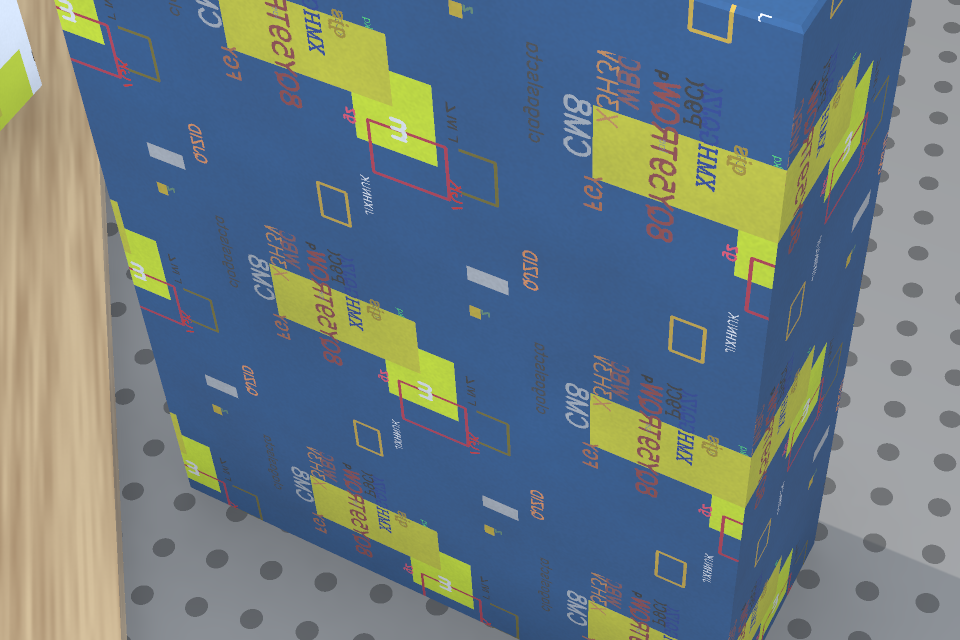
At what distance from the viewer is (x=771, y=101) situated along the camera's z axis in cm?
26.9

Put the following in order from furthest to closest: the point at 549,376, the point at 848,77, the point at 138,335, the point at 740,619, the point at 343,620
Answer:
1. the point at 138,335
2. the point at 343,620
3. the point at 740,619
4. the point at 549,376
5. the point at 848,77

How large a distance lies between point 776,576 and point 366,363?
0.362ft

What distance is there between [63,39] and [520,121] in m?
0.32

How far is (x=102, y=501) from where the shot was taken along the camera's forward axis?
0.46 meters

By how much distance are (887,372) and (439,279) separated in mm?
184

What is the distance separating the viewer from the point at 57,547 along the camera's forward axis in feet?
1.47

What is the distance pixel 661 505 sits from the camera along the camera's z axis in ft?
1.18

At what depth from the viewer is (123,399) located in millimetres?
489

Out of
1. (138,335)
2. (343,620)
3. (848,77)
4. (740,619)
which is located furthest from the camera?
(138,335)

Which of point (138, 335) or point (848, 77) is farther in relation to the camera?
point (138, 335)

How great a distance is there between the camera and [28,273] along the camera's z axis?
1.672 feet

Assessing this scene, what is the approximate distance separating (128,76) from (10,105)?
0.21 m

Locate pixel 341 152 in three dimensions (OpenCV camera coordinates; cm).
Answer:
(-2.6, -3.1, 33.3)

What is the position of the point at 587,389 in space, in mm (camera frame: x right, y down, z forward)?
(21, 13, 346)

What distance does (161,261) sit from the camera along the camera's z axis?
394 millimetres

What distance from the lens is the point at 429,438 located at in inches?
15.30

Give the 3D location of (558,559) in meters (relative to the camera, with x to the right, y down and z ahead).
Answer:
(0.017, 0.053, 0.397)

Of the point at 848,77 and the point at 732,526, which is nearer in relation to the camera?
the point at 848,77

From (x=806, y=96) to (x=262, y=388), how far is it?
0.18 metres

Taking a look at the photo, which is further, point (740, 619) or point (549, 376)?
point (740, 619)

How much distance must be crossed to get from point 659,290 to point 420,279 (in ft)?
0.18

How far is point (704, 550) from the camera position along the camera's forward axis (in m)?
0.36
